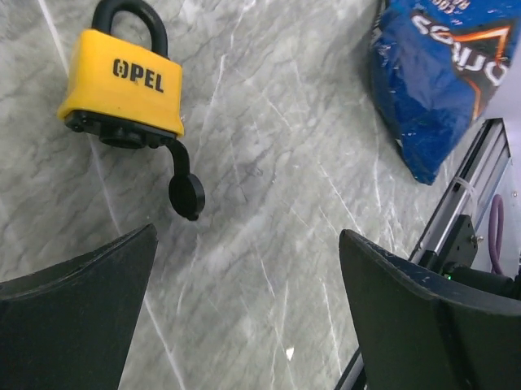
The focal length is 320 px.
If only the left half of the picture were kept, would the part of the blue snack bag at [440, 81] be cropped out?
yes

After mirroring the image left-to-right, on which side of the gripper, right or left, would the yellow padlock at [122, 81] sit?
right

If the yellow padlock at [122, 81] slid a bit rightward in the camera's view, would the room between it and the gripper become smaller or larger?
smaller

